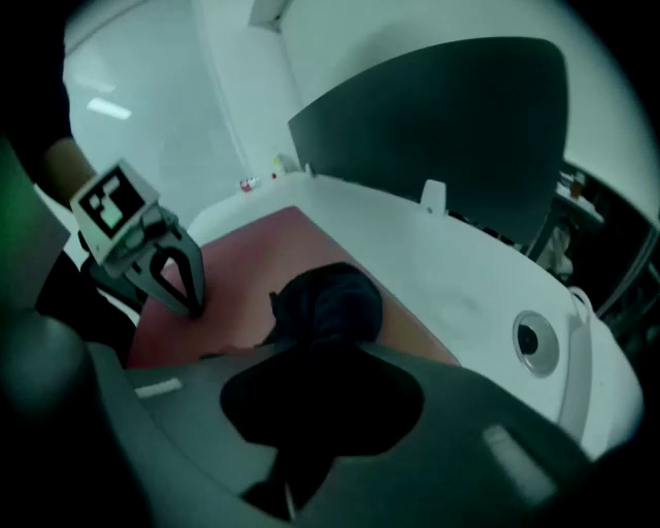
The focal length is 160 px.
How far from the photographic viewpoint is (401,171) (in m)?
0.24

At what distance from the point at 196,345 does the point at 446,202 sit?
15.15 inches

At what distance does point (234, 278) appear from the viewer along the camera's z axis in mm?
212

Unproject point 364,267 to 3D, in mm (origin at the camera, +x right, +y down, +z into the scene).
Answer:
(38, 9, 176)

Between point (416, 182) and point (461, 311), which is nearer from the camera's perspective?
point (461, 311)

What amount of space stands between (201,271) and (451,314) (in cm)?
27.9

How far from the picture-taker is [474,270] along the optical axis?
0.13m

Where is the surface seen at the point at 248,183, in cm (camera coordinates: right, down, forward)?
(-41.8, -38.8, 69.2)

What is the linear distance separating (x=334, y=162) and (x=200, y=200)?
0.79m

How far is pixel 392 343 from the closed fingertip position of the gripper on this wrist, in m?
0.06

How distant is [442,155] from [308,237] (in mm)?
232

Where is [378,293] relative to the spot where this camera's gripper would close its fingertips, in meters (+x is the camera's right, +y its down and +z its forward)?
(0.052, -0.022, 0.034)

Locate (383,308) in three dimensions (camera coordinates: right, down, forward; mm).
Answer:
(46, 43, 132)

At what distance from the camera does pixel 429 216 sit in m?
0.22

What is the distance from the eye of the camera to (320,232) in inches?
9.88

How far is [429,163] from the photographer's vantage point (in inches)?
7.40

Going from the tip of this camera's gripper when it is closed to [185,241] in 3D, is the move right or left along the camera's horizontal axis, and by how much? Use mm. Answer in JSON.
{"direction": "left", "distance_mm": 172}

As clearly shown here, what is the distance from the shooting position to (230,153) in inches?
24.19

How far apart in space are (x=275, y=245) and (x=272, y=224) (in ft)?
0.30

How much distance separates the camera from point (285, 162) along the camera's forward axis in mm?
726

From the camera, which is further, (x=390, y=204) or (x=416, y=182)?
(x=390, y=204)

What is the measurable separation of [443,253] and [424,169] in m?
0.14

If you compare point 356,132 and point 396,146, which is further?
point 356,132

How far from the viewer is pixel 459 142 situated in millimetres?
134

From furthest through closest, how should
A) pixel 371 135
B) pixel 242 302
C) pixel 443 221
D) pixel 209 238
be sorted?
pixel 209 238
pixel 371 135
pixel 443 221
pixel 242 302

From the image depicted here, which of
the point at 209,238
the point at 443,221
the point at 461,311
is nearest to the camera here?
the point at 461,311
